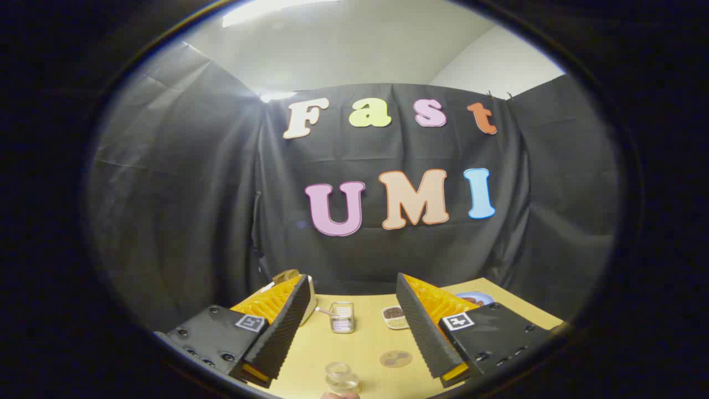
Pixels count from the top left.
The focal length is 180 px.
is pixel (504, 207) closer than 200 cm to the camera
Yes

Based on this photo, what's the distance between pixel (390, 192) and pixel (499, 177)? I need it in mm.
About 735 mm

